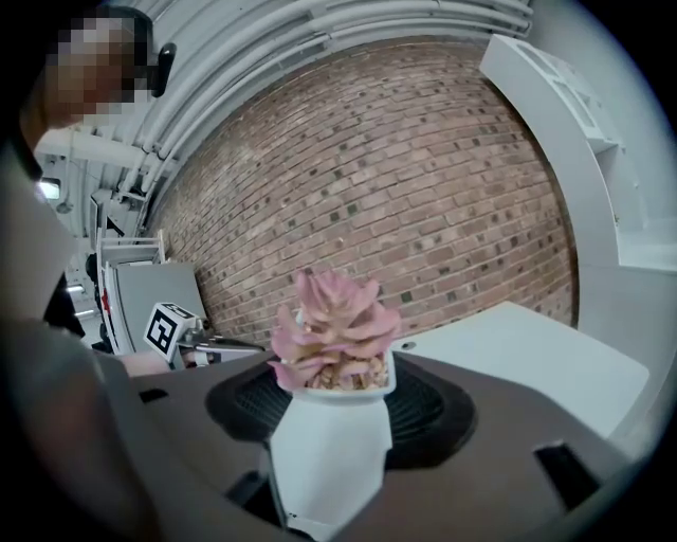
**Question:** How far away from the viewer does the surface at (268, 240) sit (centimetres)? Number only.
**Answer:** 74.0

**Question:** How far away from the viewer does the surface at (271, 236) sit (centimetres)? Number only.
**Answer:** 73.4

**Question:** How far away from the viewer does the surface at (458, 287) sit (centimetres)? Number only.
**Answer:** 55.6

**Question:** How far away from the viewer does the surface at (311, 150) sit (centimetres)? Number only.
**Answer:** 64.5

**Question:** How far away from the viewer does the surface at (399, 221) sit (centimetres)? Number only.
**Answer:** 59.1

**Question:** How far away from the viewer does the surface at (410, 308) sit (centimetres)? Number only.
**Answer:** 61.0

